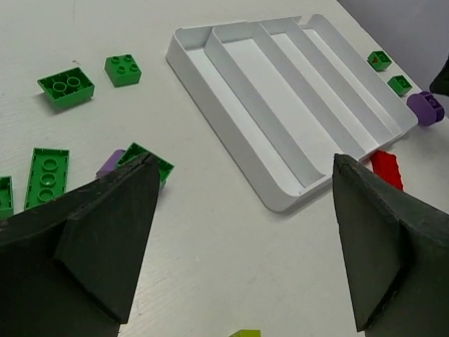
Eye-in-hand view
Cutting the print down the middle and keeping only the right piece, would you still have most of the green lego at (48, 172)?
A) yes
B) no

B

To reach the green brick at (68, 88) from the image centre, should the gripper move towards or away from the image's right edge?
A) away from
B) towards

A

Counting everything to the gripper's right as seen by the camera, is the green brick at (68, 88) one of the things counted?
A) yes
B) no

B

